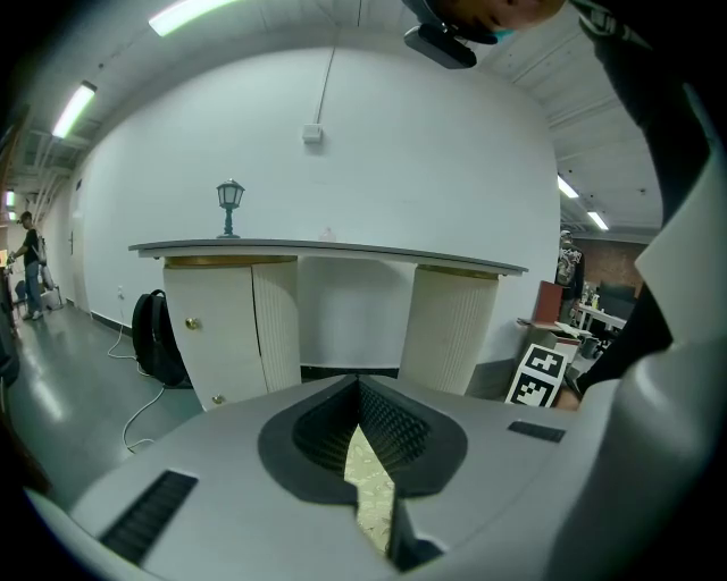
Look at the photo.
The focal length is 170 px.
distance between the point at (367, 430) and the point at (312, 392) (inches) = 1.7
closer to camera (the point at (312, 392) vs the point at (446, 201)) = point at (312, 392)
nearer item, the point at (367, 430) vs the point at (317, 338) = point at (367, 430)
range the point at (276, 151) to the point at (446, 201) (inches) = 36.7
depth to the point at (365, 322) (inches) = 35.7
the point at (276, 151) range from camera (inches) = 26.8
